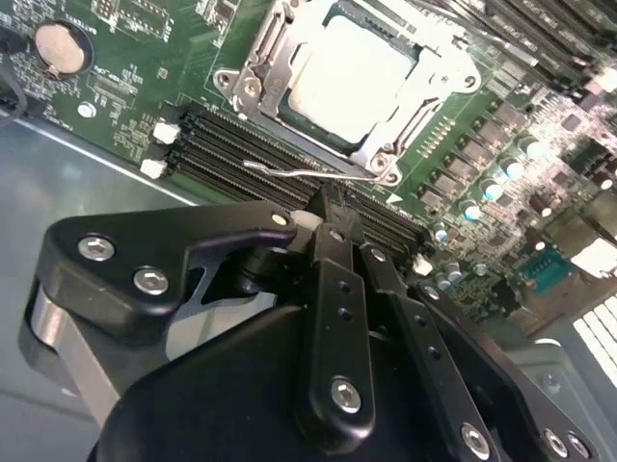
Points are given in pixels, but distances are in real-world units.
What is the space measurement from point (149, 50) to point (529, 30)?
160mm

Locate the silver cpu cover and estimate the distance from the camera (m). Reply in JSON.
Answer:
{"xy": [272, 70], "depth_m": 0.162}

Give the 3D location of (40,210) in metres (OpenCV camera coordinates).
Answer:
(-0.122, -0.009, 0.173)

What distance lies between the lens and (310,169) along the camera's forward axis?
7.67 inches

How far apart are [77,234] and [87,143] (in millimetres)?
145

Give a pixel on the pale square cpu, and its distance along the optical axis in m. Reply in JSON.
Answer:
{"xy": [352, 72], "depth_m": 0.160}

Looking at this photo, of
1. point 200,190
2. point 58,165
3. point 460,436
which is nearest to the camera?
point 460,436

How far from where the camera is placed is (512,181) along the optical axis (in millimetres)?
194

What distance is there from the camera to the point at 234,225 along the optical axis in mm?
98

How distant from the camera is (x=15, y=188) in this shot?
0.165 meters

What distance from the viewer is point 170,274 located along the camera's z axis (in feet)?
0.240

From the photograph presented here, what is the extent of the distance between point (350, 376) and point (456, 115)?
148 mm

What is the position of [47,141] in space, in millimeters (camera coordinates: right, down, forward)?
(-124, -42, 181)

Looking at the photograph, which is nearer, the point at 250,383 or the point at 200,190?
the point at 250,383

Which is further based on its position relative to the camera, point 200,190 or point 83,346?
point 200,190

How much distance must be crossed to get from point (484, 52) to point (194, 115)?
12.8cm

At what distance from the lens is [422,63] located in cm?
15.8

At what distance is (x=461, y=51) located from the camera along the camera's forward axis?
0.160m

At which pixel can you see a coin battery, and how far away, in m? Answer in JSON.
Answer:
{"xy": [57, 48], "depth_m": 0.161}

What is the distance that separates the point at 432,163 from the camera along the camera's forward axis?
0.190 meters

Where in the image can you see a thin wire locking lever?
(281, 173)
